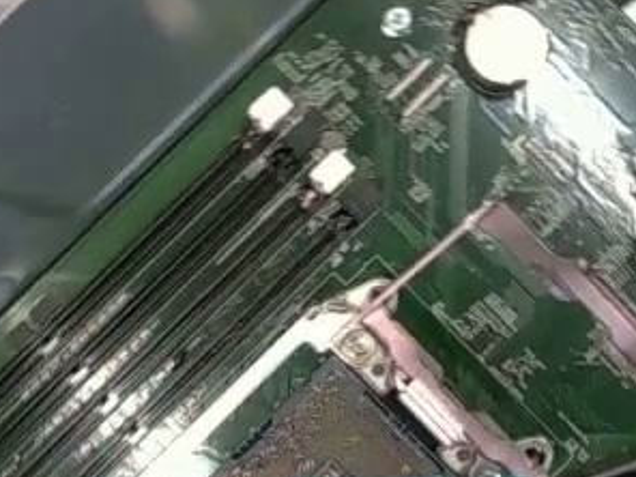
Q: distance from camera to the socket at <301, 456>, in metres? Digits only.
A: 0.211
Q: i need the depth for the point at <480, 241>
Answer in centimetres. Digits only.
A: 21.6
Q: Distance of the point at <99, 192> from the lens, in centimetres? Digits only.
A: 20.9
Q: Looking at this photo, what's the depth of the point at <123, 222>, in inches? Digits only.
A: 8.6
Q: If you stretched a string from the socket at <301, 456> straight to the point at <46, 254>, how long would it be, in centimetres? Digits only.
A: 8.1
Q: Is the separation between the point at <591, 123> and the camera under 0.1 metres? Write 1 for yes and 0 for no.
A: 0
